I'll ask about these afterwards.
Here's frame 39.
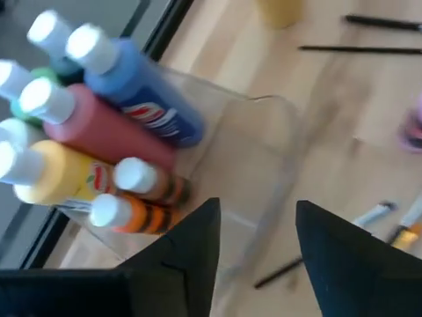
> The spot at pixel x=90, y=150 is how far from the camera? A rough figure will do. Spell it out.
ten inches
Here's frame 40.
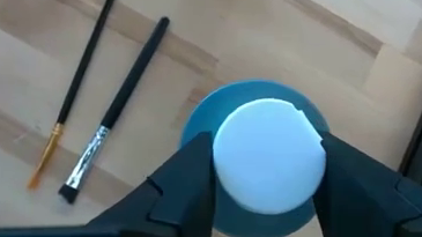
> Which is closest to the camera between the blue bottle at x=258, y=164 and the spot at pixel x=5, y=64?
the blue bottle at x=258, y=164
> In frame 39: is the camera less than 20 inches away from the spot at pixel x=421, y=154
yes
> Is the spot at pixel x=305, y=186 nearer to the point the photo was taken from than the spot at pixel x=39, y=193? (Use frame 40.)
yes
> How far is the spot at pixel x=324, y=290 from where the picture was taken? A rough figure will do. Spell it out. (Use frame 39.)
three inches
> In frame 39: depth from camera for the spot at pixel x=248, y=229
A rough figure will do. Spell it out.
twelve inches
